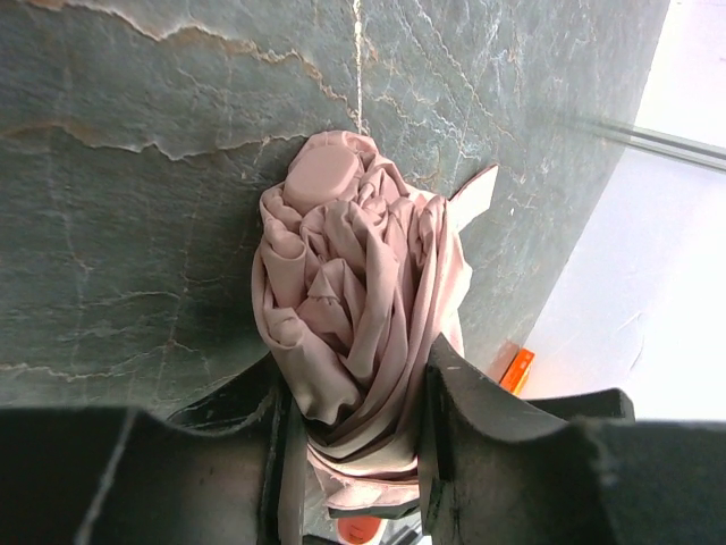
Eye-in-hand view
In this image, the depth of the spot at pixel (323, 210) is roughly 109 mm.
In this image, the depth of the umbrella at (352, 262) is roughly 106 mm.
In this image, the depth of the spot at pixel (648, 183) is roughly 789 mm.
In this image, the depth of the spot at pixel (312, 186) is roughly 111 mm.
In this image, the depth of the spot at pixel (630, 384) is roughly 735 mm.
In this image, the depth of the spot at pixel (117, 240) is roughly 87 mm.
